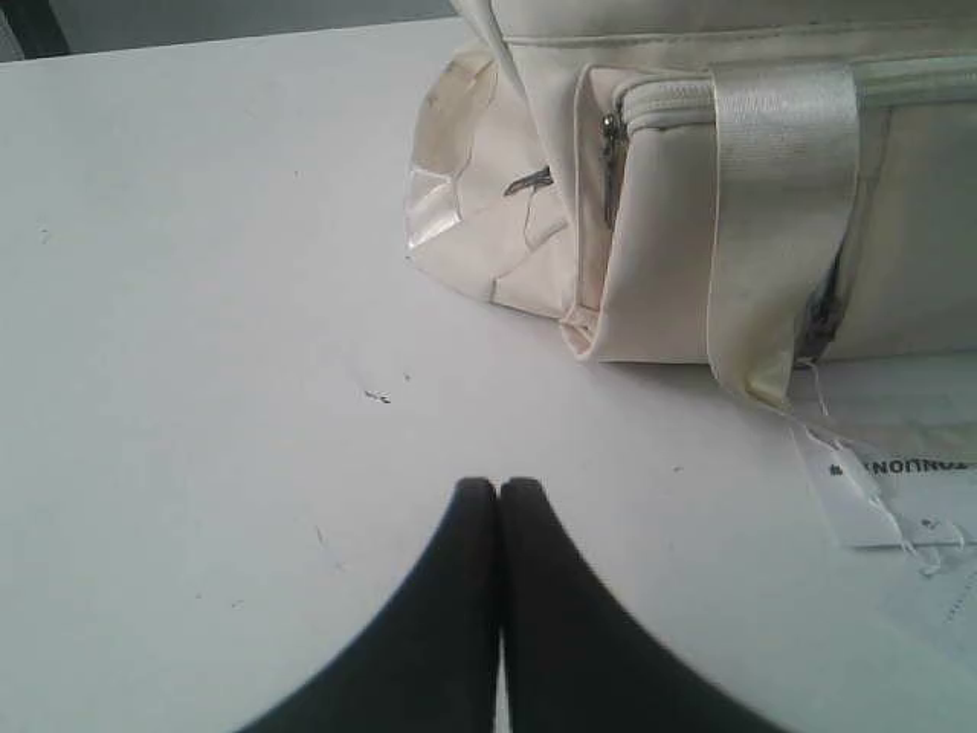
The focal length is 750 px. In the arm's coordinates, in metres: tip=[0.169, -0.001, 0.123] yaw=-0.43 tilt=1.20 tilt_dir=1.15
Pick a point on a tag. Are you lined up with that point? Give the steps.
Tag: at (935, 610)
Spot straight below the gripper: below the image
Error right in the image ≈ 0.133 m
Error up in the image ≈ 0.049 m
Image right, in the arm's axes = (cos(yaw), sin(yaw)) = (cos(-0.43), sin(-0.43)) = (0.909, -0.417)
Image up, in the arm's axes = (-sin(yaw), cos(yaw)) = (0.417, 0.909)
Move = error right · image right + error up · image up = 0.133 · (0.909, -0.417) + 0.049 · (0.417, 0.909) = (0.141, -0.011) m
Goal = tip + move = (0.169, -0.001) + (0.141, -0.011) = (0.310, -0.012) m
Distance to move = √(0.141² + (-0.011)²) = 0.141 m
Lined up (within 0.02 m)? 0.141 ≥ 0.02, so no
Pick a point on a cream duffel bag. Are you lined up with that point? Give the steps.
Cream duffel bag: at (727, 184)
Spot straight below the gripper: below the image
Error right in the image ≈ 0.065 m
Error up in the image ≈ 0.119 m
Image right, in the arm's axes = (cos(yaw), sin(yaw)) = (cos(-0.43), sin(-0.43)) = (0.909, -0.417)
Image up, in the arm's axes = (-sin(yaw), cos(yaw)) = (0.417, 0.909)
Move = error right · image right + error up · image up = 0.065 · (0.909, -0.417) + 0.119 · (0.417, 0.909) = (0.109, 0.081) m
Goal = tip + move = (0.169, -0.001) + (0.109, 0.081) = (0.278, 0.080) m
Distance to move = √(0.109² + 0.081²) = 0.136 m
Lined up (within 0.02 m)? 0.136 ≥ 0.02, so no
